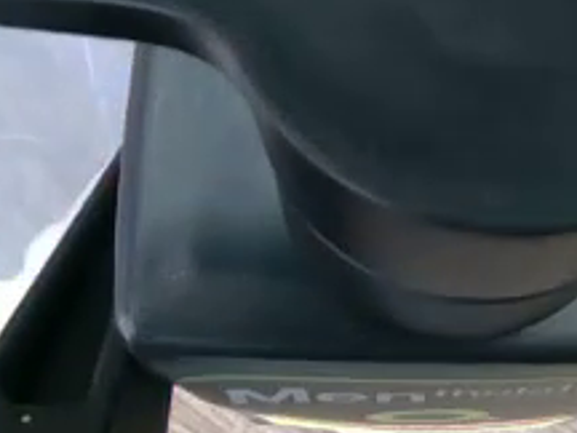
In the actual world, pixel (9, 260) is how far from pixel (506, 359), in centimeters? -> approximately 30.0 centimeters
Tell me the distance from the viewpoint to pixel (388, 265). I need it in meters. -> approximately 0.062 meters
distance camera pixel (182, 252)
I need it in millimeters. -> approximately 81 millimeters
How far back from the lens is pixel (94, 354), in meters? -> approximately 0.091 meters
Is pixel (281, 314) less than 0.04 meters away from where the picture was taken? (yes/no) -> no
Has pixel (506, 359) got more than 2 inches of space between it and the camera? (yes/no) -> yes
